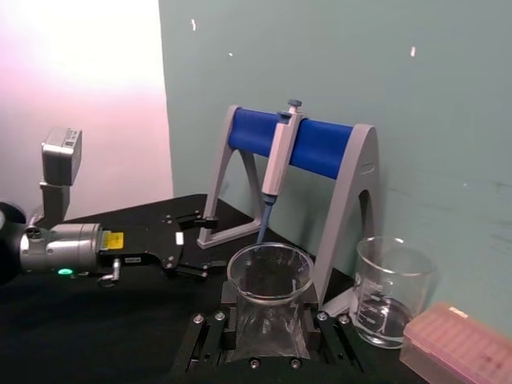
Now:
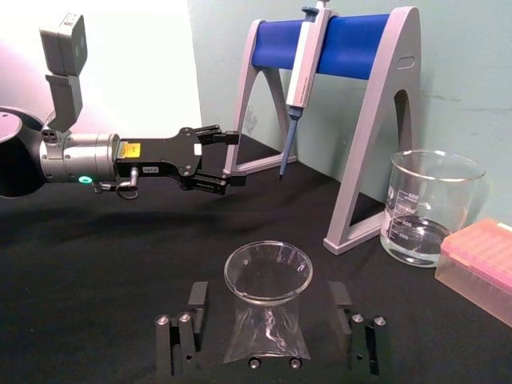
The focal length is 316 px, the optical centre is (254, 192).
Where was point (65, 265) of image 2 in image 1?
[33, 358]
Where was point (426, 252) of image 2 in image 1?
[391, 335]
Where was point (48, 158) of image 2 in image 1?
[29, 253]
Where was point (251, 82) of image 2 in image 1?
[227, 160]
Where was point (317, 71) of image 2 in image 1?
[289, 163]
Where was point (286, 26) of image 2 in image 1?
[262, 117]
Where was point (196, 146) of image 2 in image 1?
[178, 234]
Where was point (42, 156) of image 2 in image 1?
[23, 251]
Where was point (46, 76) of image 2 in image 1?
[41, 185]
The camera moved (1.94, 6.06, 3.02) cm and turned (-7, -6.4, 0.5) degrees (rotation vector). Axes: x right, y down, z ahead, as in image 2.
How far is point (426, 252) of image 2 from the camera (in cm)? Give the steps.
In image 1: (391, 335)
Lens distortion: small
Without the rotation = (391, 335) rotated by (7, 6.4, -0.5) degrees = (429, 296)
Disparity in y = 296 − 252 = 44 px
Pixels from centre = 296 − 192 = 104 px
Depth = (focal length × move down − pixels from centre × move ahead) ÷ disparity = (316 × 6.06 − 104 × 3.02) ÷ 44 = (1914.96 − 314.08) ÷ 44 = 1600.88 ÷ 44 = 36.4 cm
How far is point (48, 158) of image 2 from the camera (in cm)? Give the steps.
In image 1: (29, 253)
Lens distortion: small
Without the rotation = (29, 253) rotated by (7, 6.4, -0.5) degrees = (82, 213)
Disparity in y = 213 − 158 = 55 px
Pixels from centre = 213 − 192 = 21 px
Depth = (focal length × move down − pixels from centre × move ahead) ÷ disparity = (316 × 6.06 − 21 × 3.02) ÷ 55 = (1914.96 − 63.42) ÷ 55 = 1851.54 ÷ 55 = 33.7 cm
